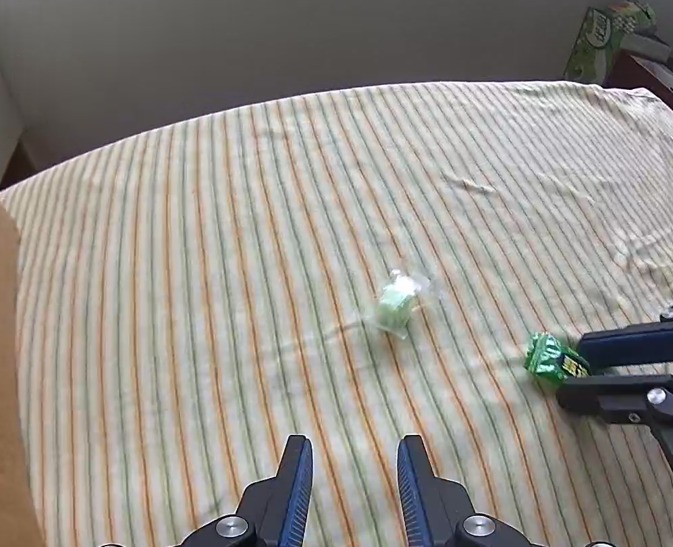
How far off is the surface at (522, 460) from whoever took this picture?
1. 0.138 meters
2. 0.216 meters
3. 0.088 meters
1.
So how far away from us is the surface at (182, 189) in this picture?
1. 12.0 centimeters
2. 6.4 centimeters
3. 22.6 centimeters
3.
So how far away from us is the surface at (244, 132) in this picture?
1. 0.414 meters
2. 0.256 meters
2.
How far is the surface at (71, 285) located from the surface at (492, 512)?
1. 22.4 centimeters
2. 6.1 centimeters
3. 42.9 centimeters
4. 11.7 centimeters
1.
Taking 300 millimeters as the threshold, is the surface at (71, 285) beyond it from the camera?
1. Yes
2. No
2.
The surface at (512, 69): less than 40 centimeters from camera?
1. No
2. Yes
1.
